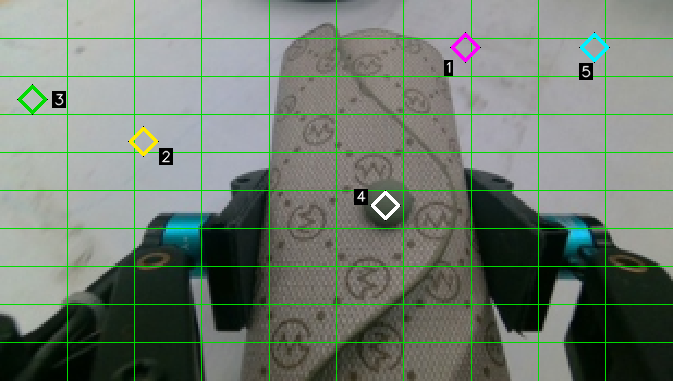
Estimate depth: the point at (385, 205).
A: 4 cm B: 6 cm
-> B
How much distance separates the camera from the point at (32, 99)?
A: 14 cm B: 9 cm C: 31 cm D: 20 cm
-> D
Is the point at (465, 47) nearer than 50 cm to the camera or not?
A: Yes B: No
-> A
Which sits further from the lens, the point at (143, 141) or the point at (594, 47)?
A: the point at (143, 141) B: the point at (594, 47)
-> B
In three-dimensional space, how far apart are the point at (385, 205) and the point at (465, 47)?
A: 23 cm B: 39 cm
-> A
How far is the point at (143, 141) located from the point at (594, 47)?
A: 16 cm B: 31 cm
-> B
